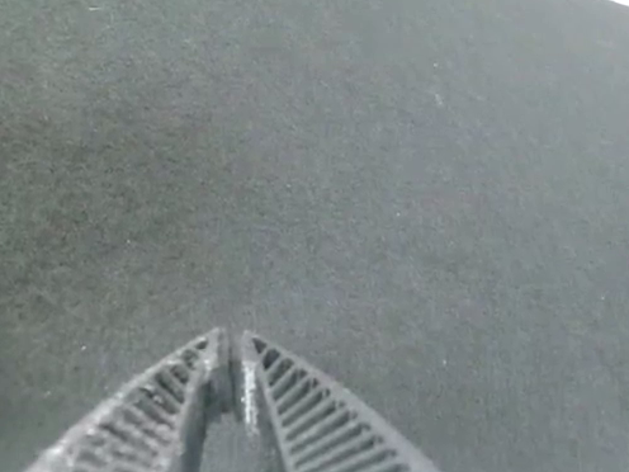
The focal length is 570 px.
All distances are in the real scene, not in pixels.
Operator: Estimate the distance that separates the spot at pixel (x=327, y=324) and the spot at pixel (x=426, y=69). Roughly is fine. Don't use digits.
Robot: seven inches
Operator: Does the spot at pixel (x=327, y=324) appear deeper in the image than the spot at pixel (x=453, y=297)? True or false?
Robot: false
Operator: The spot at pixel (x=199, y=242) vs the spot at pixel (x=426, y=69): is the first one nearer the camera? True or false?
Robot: true
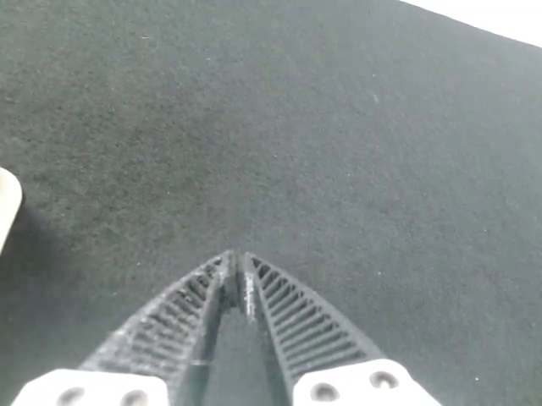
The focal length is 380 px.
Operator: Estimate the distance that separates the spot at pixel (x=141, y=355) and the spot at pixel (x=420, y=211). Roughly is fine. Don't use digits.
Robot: nine inches
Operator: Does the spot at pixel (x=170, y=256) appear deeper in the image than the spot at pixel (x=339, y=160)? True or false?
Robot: false
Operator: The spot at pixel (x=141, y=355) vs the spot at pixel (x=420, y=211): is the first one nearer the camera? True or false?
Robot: true
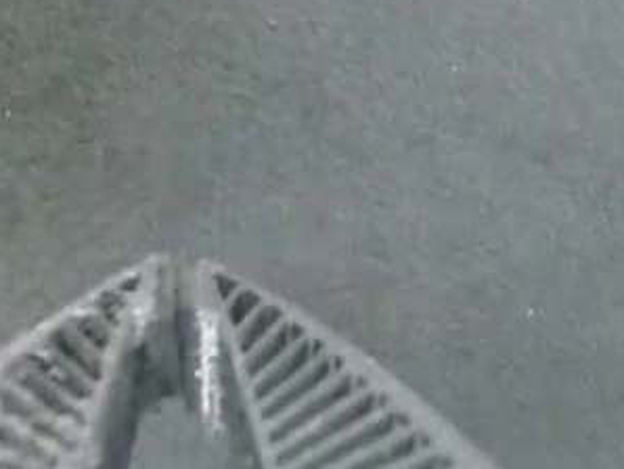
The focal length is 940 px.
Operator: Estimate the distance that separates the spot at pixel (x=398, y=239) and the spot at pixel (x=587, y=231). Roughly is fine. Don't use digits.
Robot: two inches
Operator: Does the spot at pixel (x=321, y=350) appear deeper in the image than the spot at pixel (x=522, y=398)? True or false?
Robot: false
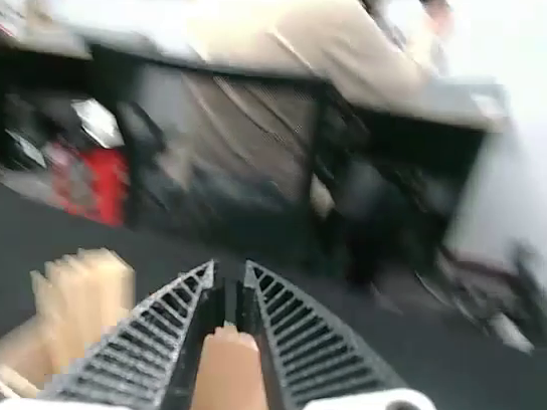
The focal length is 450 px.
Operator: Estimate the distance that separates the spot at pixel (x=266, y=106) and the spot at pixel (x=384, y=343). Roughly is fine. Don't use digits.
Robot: seventeen inches
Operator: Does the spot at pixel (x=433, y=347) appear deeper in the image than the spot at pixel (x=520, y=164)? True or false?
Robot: false
